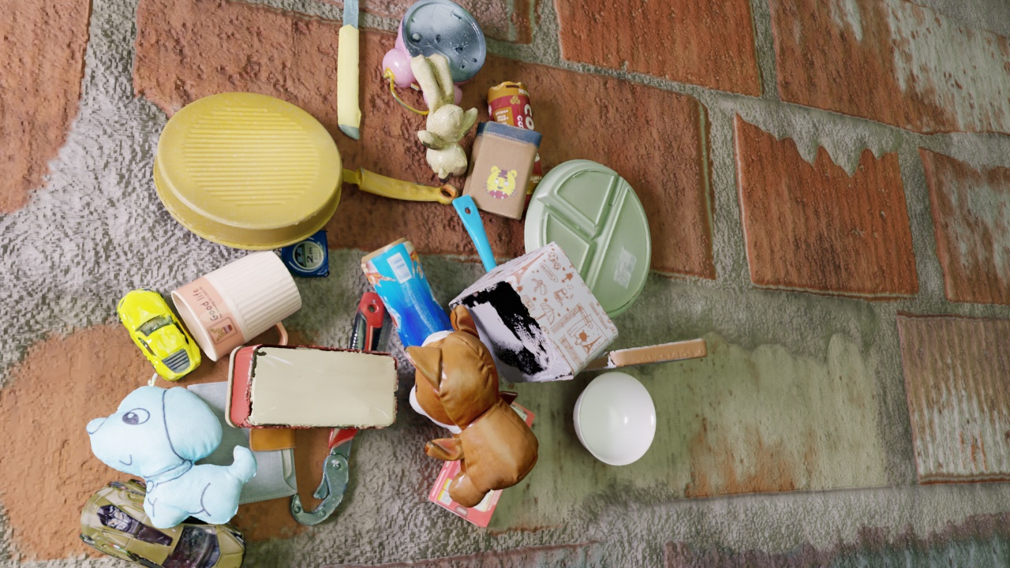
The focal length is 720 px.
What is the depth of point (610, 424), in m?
0.92
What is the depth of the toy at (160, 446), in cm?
71.2
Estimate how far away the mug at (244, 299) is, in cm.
77.7
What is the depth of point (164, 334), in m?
0.74
